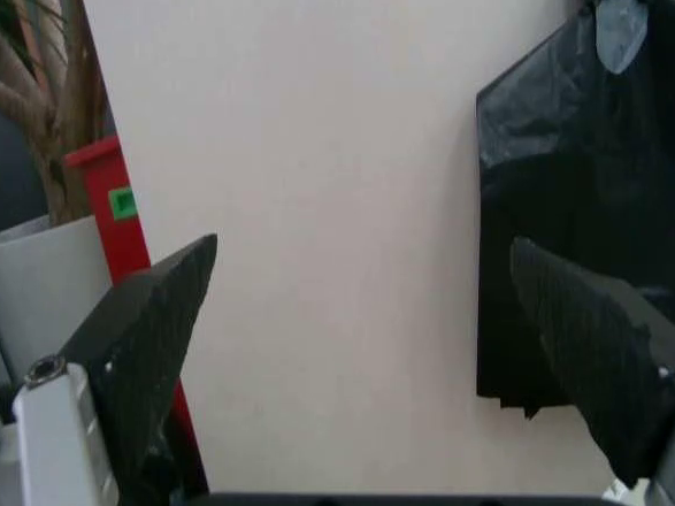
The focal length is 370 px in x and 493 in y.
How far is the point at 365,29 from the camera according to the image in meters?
0.45

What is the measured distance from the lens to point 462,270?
19.87 inches

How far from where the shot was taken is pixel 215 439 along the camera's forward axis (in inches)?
22.41

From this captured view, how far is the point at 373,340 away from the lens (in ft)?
1.74

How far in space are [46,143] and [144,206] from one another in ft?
1.63

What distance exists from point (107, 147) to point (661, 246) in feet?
2.59

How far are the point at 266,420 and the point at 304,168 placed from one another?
0.941 feet

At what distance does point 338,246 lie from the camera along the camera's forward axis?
0.50m

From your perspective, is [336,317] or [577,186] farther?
[336,317]

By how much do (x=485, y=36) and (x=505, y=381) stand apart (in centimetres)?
32.1

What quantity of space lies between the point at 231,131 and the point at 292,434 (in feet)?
1.11

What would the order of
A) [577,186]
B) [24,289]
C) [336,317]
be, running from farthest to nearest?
[24,289]
[336,317]
[577,186]

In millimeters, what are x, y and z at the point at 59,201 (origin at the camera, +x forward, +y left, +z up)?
(821, 620, 86)

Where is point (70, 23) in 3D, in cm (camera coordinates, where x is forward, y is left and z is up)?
(72.7, 52.9, 34.1)

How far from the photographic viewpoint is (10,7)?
847mm

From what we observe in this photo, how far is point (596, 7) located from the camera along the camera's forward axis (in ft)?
1.28

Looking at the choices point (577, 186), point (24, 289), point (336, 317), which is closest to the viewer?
point (577, 186)

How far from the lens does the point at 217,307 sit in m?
0.53

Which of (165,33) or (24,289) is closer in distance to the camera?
(165,33)

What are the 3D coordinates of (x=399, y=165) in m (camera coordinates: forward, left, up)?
(0.479, -0.080, 0.084)

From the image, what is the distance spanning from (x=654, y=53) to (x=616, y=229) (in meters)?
0.14

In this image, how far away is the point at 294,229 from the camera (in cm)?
50.0

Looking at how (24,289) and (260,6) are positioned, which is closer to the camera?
(260,6)
